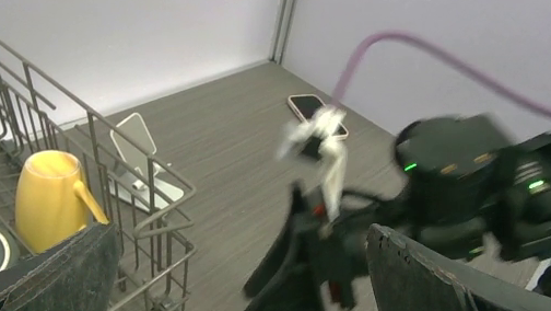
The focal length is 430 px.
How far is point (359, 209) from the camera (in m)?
0.33
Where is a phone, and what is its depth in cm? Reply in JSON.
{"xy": [305, 106], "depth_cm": 91.2}
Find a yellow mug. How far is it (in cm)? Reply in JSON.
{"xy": [55, 197], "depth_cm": 46.1}
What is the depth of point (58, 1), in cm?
64.5
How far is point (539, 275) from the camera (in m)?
0.67
